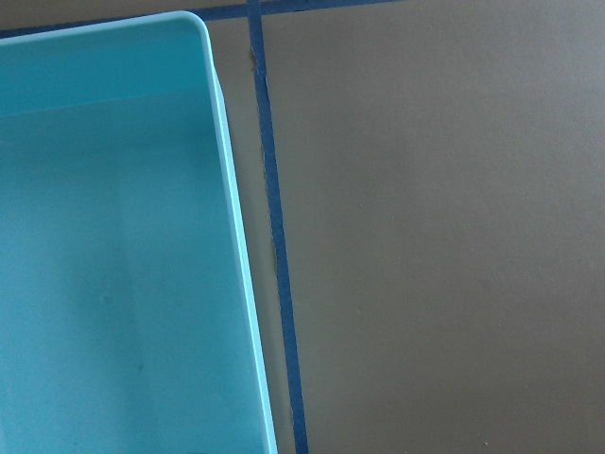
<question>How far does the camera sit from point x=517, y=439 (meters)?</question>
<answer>Around 0.356 meters.</answer>
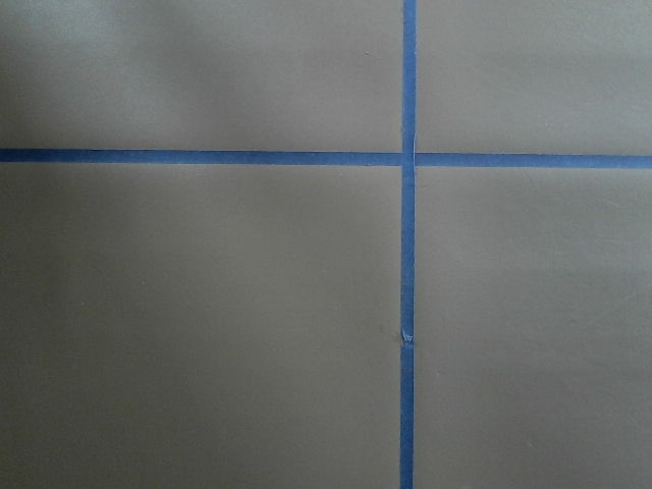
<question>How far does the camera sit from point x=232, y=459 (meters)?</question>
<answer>Around 0.348 meters.</answer>
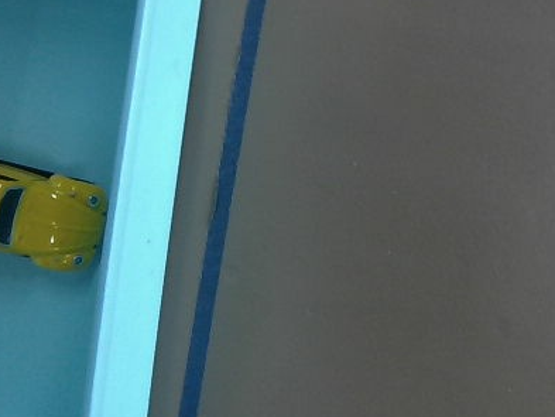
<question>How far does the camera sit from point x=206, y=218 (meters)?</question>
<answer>Around 0.366 meters.</answer>
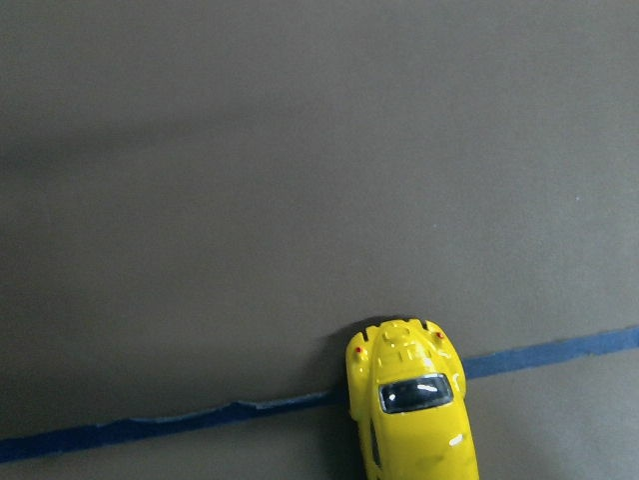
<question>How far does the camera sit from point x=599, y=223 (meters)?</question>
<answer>Around 0.201 meters.</answer>
